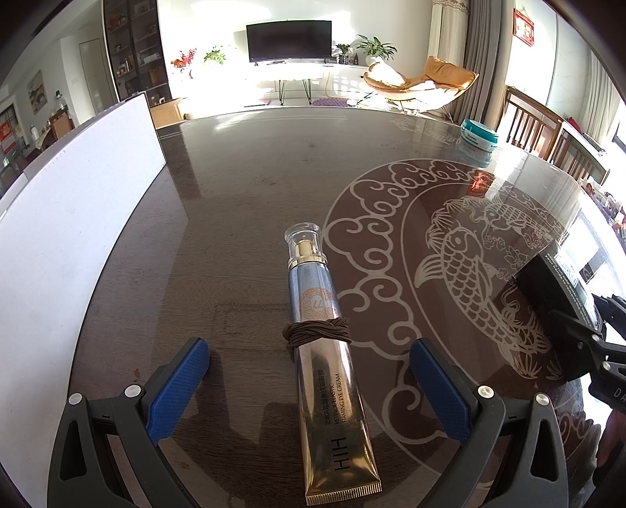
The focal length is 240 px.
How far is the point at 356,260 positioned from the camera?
150 millimetres

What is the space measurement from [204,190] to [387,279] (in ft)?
0.574

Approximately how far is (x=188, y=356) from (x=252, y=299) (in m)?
0.054

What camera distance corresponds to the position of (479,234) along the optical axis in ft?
0.547

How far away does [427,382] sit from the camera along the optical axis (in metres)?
0.085

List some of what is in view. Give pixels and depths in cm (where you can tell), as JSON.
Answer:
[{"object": "brown hair tie", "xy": [317, 331]}, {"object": "dark glossy table", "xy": [254, 188], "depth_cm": 19.9}, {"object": "container", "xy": [78, 219]}]

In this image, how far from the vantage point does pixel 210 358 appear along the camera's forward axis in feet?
0.367

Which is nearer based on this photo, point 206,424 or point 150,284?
point 206,424

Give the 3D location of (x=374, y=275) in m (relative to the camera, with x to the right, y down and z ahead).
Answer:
(0.041, 0.003, 0.143)

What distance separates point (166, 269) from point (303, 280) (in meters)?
0.103

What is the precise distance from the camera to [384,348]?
0.116 metres

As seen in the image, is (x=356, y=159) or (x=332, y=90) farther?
(x=332, y=90)

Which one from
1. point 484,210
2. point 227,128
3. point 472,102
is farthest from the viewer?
point 472,102

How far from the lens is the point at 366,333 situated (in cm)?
12.1

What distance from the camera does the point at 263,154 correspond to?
23.9cm

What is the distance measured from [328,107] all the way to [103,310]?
433 millimetres

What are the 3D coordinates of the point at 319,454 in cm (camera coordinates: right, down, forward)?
(0.4, 6.5, 6.7)

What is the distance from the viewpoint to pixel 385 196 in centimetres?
19.1
